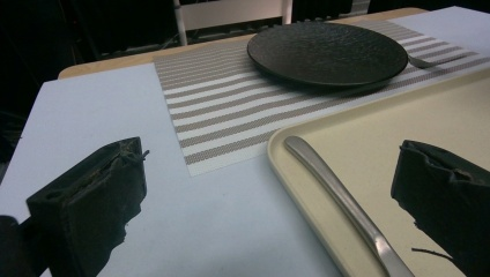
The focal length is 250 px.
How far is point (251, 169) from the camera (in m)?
0.212
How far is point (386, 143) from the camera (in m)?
0.225
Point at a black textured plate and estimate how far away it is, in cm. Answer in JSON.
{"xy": [317, 53], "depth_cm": 36.2}
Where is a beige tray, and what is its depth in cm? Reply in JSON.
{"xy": [436, 114], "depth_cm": 25.5}
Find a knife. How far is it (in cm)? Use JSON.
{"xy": [319, 164], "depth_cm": 20.4}
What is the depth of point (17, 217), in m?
0.184
